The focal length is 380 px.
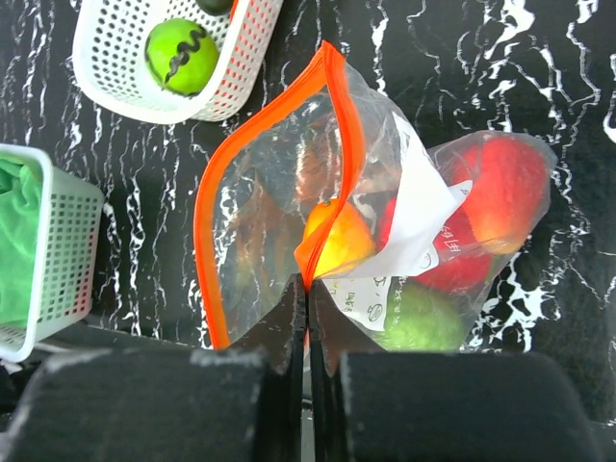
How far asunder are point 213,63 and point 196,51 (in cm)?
2.2

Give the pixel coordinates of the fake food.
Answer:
(496, 196)

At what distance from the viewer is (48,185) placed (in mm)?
437

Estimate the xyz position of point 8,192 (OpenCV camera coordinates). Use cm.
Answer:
(-38.0, -5.3, 46.6)

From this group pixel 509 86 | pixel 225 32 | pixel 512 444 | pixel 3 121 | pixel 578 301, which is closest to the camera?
pixel 512 444

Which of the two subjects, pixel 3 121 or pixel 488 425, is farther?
pixel 3 121

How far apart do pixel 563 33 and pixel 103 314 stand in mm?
636

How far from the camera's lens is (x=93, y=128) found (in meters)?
0.564

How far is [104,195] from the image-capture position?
0.550 meters

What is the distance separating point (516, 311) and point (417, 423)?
13.70 inches

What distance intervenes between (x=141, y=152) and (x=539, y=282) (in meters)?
0.500

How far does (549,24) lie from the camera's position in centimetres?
32.3

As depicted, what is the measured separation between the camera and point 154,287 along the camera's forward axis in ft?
1.656

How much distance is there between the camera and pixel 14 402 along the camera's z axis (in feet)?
1.579

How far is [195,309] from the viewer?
475 millimetres

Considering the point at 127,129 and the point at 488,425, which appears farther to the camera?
the point at 127,129

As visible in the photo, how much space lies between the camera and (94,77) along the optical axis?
455mm

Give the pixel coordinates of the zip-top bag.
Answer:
(255,226)

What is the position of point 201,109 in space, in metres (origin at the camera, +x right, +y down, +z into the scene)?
(-0.109, -0.125, 0.373)
